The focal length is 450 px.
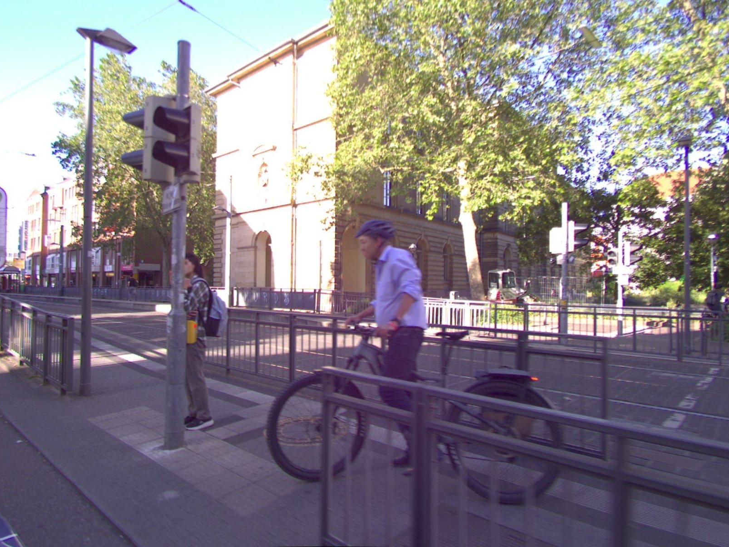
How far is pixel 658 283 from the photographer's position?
29.5 m

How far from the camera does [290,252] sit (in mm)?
27367

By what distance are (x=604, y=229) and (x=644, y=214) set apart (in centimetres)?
395

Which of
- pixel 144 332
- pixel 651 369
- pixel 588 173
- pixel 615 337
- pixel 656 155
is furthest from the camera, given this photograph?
pixel 588 173

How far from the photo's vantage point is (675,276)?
94.7 ft

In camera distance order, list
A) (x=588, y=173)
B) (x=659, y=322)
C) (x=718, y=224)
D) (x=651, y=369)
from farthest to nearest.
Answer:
1. (x=718, y=224)
2. (x=588, y=173)
3. (x=659, y=322)
4. (x=651, y=369)

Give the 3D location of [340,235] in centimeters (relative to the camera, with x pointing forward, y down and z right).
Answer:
(2552, -207, -144)

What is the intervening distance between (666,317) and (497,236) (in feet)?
107

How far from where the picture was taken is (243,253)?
30518 mm

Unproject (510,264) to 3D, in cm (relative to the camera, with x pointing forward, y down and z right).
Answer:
(4375, -84, 1358)

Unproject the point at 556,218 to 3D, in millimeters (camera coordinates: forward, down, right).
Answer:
(29187, -3317, 11797)

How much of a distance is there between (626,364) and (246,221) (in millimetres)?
25643

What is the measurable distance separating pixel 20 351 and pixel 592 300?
4919cm

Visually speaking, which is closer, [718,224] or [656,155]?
[656,155]

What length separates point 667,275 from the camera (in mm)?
29181

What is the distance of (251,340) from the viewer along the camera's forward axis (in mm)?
11090

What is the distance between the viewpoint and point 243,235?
30.5 meters

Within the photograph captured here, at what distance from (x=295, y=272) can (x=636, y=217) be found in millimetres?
19058

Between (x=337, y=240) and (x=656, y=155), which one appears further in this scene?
(x=337, y=240)

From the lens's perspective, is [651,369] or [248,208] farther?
[248,208]

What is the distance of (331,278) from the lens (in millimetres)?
25384

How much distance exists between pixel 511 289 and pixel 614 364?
687 inches

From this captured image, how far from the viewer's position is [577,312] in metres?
28.6
